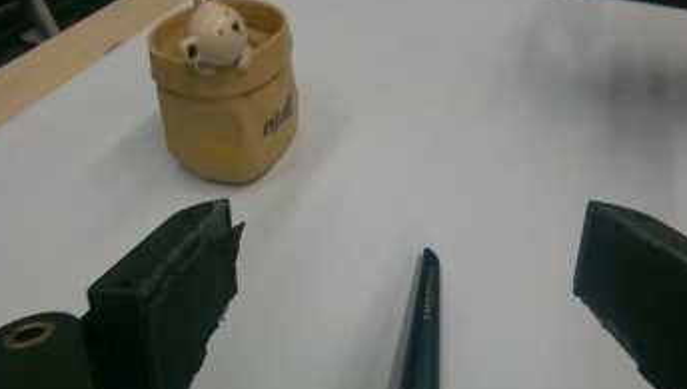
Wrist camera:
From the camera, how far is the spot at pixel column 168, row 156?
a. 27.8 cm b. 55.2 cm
a. 27.8 cm
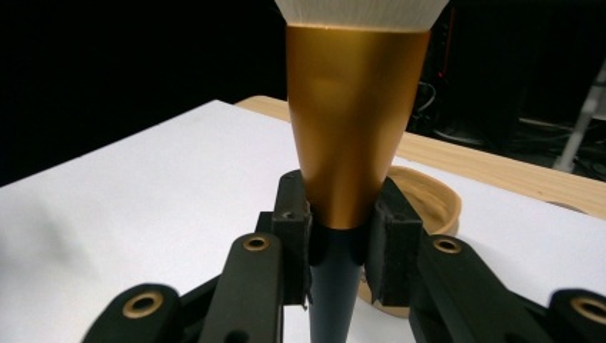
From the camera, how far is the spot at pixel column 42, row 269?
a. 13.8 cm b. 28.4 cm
b. 28.4 cm
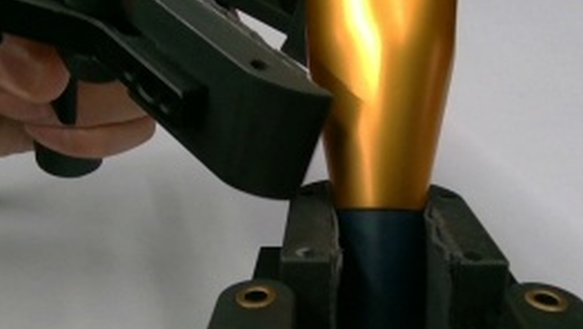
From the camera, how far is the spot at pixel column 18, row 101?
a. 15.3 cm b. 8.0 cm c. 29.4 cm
a. 15.3 cm
